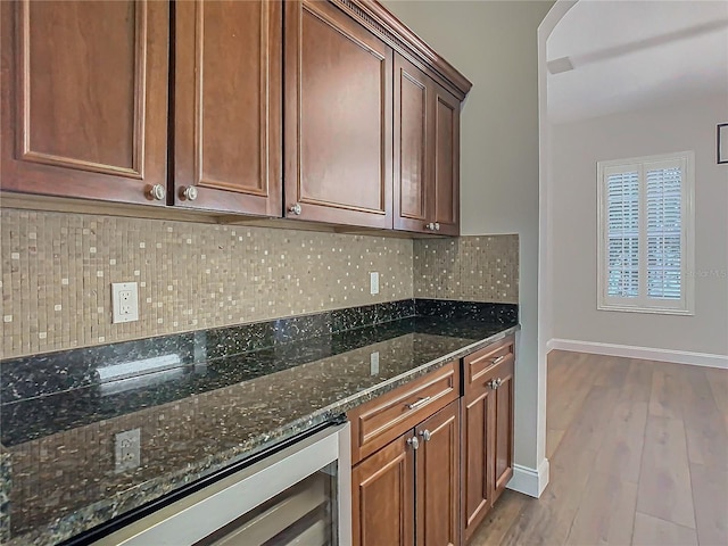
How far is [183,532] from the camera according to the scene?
72cm

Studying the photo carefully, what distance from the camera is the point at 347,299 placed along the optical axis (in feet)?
7.06

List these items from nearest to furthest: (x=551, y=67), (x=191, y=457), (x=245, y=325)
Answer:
(x=191, y=457)
(x=245, y=325)
(x=551, y=67)

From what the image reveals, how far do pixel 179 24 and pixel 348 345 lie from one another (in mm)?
1214

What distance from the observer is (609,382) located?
4262mm

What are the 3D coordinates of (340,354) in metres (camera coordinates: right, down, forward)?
(-0.09, 0.30, 1.59)

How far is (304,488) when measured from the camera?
994mm

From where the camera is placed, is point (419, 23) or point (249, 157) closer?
point (249, 157)

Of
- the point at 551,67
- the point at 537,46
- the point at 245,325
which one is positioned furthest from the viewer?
the point at 551,67

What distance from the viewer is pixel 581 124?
5.53 metres

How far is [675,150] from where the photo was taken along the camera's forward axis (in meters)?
4.91

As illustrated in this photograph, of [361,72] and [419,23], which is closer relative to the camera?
[361,72]

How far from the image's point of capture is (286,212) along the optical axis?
1.37 metres

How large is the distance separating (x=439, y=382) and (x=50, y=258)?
1.25 metres

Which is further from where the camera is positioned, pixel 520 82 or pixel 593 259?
pixel 593 259

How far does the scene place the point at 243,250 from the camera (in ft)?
5.37

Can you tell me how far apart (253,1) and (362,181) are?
699 mm

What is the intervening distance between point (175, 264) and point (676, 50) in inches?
169

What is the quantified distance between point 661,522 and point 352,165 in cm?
220

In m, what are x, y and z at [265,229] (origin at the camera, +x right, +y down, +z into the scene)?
(-0.39, -0.18, 1.72)

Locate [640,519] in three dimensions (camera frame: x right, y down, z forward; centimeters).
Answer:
(133, 118, 207)

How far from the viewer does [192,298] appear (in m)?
1.46

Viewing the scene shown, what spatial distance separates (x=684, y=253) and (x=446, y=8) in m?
4.15
